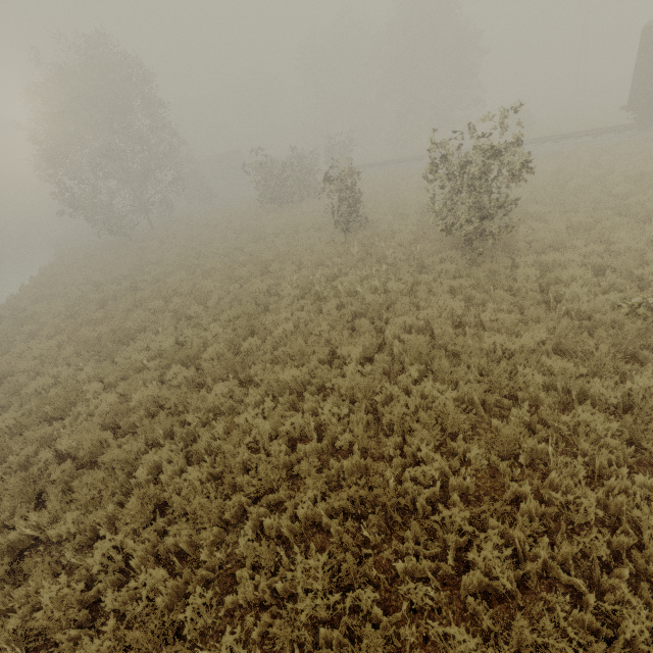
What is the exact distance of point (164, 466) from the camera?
5906 millimetres

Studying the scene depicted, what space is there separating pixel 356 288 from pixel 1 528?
9231 millimetres

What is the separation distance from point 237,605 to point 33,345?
43.0ft

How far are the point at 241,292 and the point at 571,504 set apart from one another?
10930 millimetres

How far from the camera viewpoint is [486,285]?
29.0 ft

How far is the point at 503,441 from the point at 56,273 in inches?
1210

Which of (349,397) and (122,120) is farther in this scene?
(122,120)

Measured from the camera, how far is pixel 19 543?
552 cm

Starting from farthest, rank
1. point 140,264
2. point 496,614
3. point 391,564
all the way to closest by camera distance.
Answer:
point 140,264 > point 391,564 > point 496,614

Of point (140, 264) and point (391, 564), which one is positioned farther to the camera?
point (140, 264)

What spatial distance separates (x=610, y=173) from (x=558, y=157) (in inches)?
253

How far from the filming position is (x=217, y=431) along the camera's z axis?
6500 millimetres

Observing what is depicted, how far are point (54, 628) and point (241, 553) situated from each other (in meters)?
2.40

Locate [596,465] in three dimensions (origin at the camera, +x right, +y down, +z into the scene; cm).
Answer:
(356, 184, 430)

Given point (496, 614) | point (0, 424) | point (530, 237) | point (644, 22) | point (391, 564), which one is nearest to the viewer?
point (496, 614)

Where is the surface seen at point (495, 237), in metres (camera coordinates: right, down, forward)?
(5.12, -2.71, 9.91)

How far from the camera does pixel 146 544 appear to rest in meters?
4.77

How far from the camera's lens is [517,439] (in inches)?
191

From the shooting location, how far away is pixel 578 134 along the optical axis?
72.0 ft

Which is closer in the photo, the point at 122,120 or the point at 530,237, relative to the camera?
the point at 530,237

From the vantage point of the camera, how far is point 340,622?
3.78 metres

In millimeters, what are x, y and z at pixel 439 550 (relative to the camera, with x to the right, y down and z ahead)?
(1400, 2781, 4055)

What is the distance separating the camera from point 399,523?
4.53 meters
